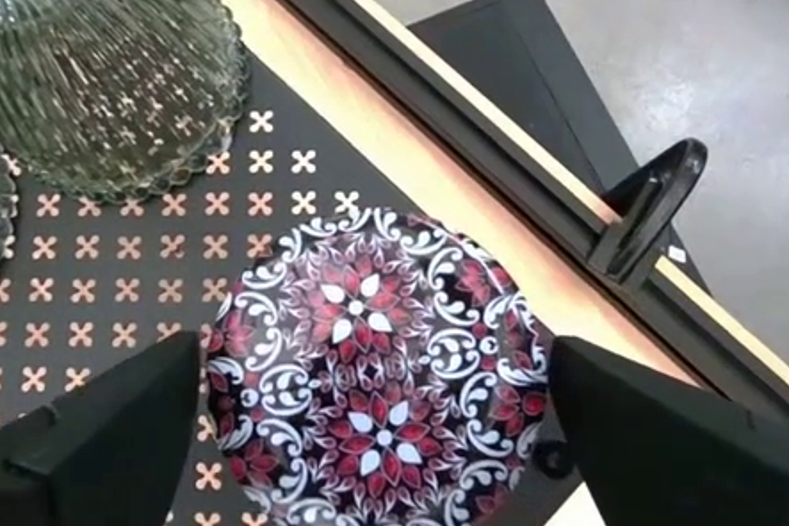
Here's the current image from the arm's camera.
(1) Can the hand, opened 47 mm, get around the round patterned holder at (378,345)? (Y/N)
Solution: N
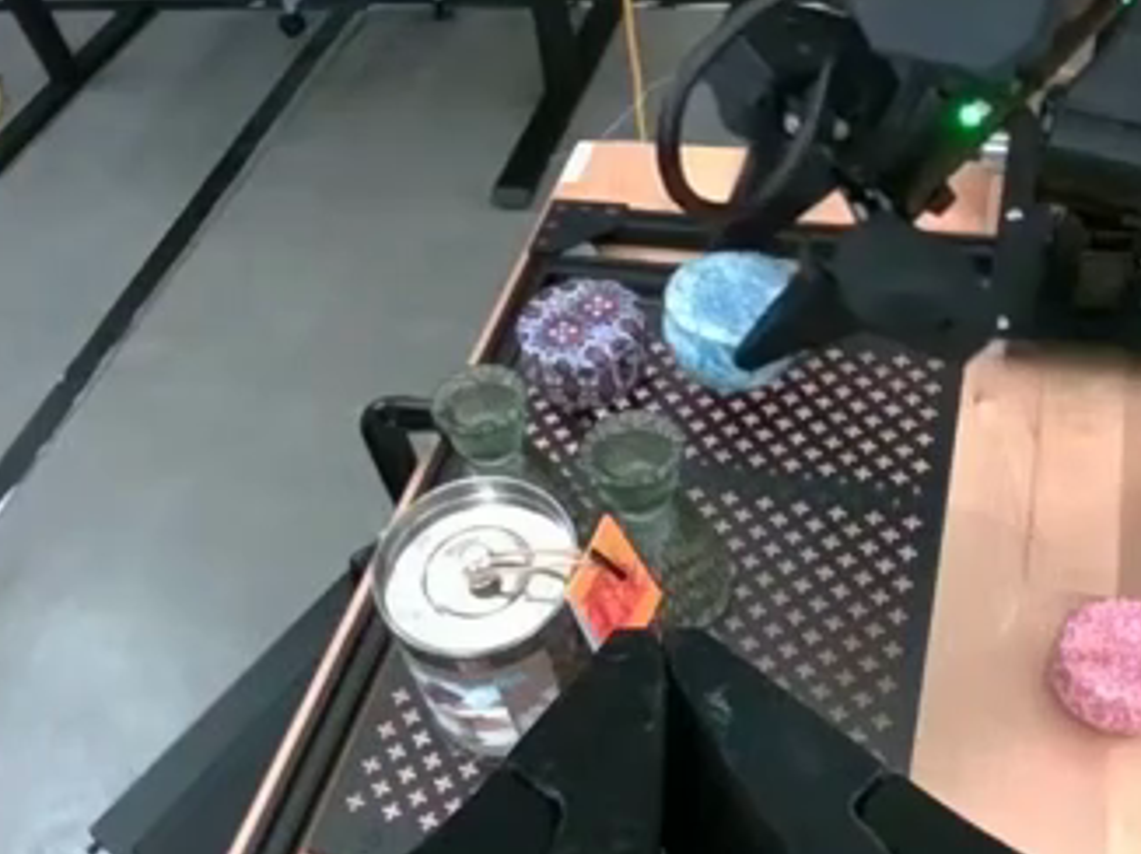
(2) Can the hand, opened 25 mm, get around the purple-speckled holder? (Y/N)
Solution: N
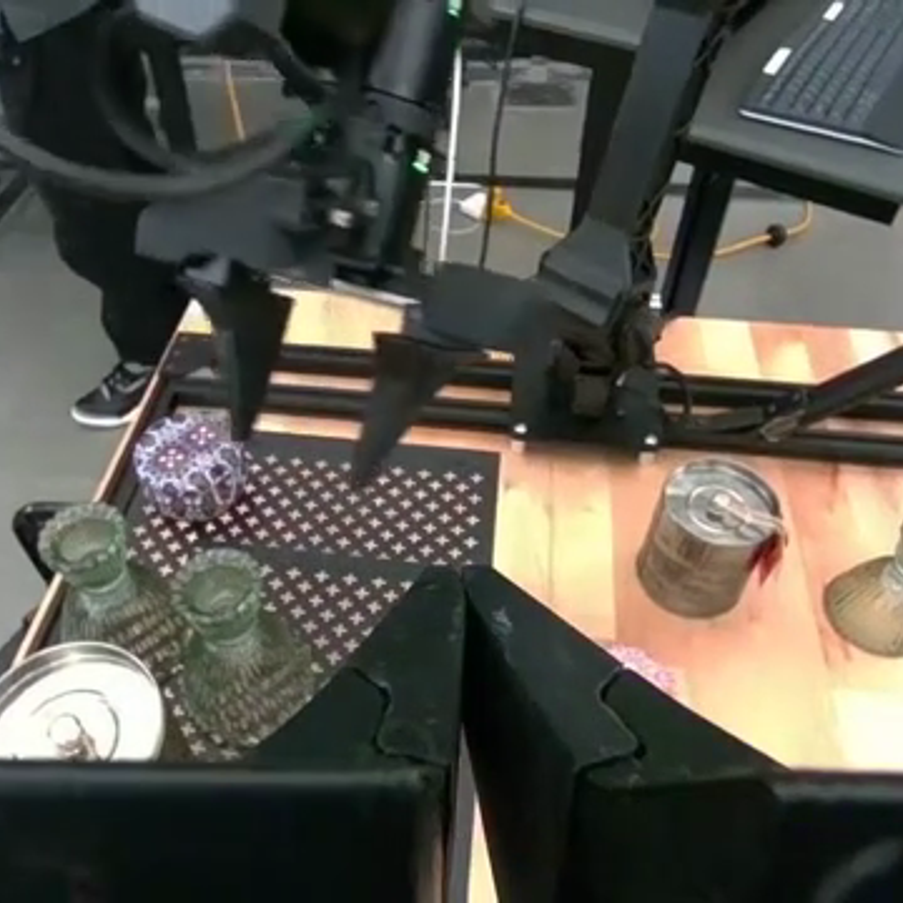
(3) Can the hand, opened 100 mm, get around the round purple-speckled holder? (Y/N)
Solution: Y
